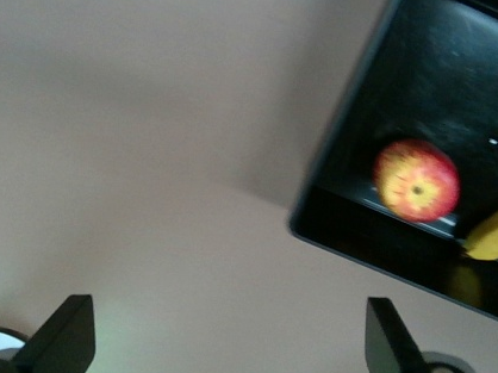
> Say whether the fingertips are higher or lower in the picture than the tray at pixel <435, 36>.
lower
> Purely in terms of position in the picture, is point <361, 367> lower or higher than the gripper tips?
lower
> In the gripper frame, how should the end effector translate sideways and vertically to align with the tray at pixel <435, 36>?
right: 170 millimetres; up: 140 millimetres
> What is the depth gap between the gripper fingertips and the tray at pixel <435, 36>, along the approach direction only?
267 millimetres
